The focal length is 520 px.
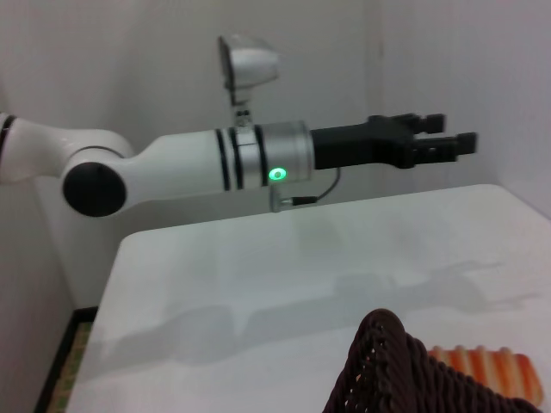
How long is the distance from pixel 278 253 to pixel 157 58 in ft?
3.00

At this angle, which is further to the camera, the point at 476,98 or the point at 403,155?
the point at 476,98

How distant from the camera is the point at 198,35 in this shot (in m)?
1.42

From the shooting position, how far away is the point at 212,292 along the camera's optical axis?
0.65m

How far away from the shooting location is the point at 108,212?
1.445 feet

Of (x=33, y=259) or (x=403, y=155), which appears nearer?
(x=403, y=155)

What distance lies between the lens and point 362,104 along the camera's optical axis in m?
1.59

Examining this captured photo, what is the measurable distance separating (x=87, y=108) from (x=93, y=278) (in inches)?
23.26

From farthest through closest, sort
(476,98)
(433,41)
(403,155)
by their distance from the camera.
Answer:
(433,41)
(476,98)
(403,155)

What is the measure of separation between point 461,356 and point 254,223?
41.3 cm

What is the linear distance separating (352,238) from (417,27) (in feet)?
1.94

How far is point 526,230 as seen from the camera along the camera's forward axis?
2.356 feet

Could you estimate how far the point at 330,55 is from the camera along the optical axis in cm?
150.3

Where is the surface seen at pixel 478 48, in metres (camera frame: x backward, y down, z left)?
(-0.870, -0.263, -0.325)

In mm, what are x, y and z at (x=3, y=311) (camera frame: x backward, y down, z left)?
(-1362, 268, 718)

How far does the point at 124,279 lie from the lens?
0.70 meters

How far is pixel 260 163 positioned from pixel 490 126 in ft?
1.86

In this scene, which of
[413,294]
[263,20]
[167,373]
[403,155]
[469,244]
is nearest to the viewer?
[403,155]

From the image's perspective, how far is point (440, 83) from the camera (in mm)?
1036

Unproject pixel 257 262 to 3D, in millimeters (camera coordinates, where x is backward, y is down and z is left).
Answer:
(-703, 75, 32)

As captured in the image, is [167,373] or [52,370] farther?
[52,370]

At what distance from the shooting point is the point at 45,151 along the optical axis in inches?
17.41

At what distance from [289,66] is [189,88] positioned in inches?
11.51
